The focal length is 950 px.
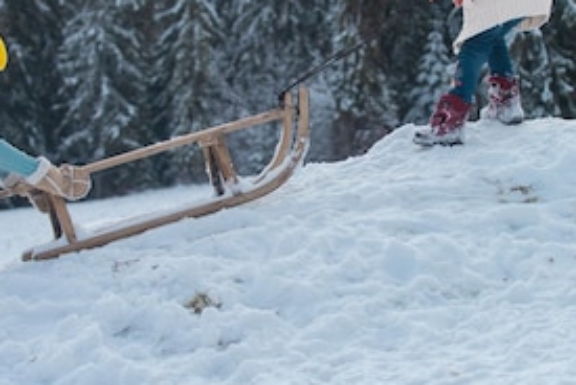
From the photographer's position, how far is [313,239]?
619 centimetres

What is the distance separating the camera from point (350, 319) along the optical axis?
5.39 meters

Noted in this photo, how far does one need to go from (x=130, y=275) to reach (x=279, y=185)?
5.30ft

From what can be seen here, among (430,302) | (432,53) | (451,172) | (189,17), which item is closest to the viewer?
(430,302)

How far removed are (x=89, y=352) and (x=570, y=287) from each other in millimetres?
2725

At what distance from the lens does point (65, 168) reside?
655 cm

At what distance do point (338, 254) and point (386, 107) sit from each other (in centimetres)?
2480

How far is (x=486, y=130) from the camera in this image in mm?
7795

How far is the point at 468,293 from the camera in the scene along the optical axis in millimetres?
5565

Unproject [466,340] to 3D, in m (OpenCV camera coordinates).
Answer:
(0.96, 0.79, 5.12)

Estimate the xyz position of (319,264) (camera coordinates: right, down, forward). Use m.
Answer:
(0.20, 0.44, 5.94)

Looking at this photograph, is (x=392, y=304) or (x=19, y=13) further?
(x=19, y=13)

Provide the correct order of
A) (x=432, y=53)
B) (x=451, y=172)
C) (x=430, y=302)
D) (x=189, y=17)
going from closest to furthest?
1. (x=430, y=302)
2. (x=451, y=172)
3. (x=432, y=53)
4. (x=189, y=17)

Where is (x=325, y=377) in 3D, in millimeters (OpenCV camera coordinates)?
(198, 937, 4943)

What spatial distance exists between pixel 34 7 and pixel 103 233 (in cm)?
3255

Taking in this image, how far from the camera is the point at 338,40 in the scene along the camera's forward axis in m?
31.4

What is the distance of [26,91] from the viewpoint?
3665cm

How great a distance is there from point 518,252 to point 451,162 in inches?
56.9

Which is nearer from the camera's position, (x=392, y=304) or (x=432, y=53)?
(x=392, y=304)

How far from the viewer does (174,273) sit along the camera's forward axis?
5948 mm

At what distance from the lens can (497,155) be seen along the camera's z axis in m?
7.09

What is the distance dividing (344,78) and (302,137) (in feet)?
78.1

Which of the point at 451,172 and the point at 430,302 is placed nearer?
the point at 430,302
